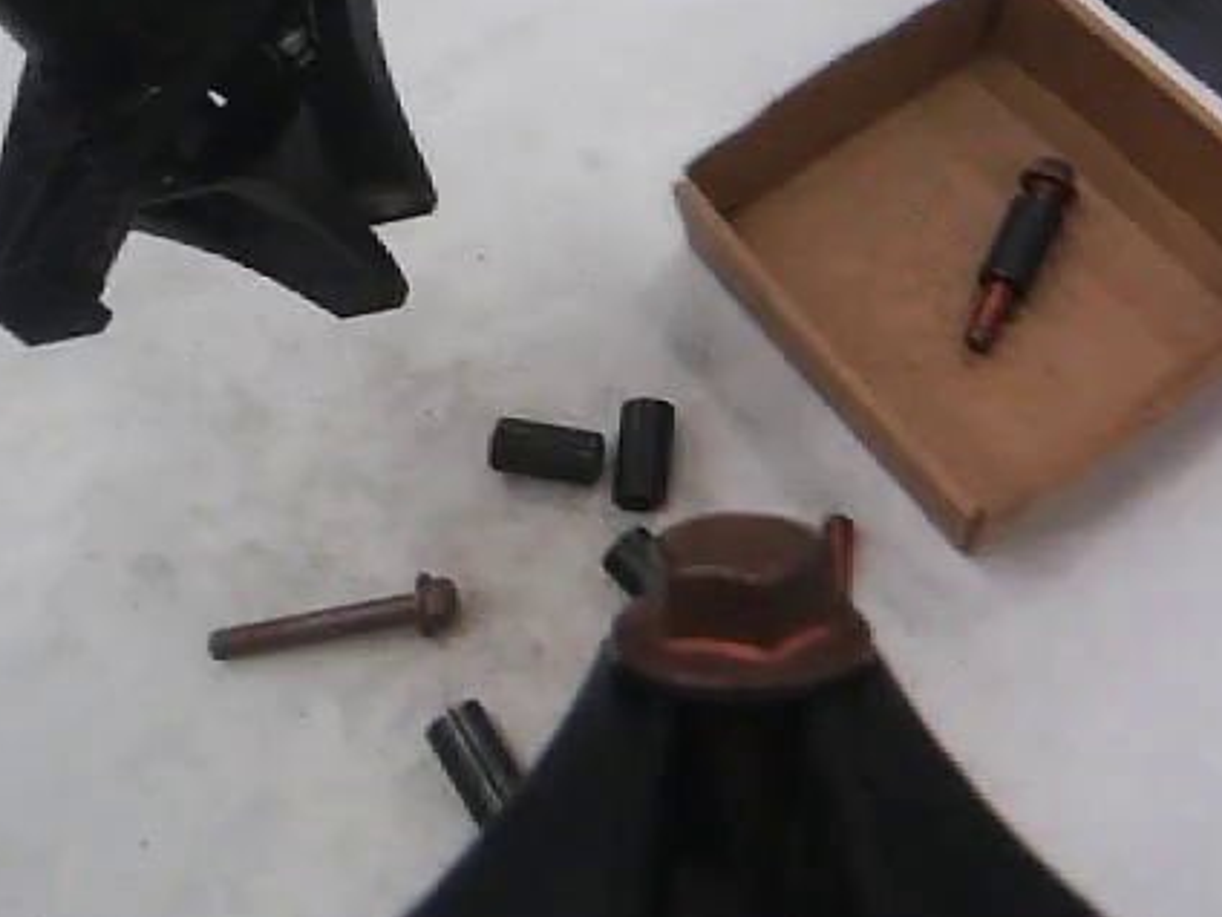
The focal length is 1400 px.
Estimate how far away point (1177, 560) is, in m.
0.444
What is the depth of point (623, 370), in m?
0.476
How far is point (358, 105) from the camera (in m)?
0.338
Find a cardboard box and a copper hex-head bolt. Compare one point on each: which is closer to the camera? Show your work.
Cardboard box: pixel (843, 217), depth ≈ 49.9 cm
Copper hex-head bolt: pixel (433, 607), depth ≈ 42.7 cm
Depths: 42.7 < 49.9
Closer: copper hex-head bolt
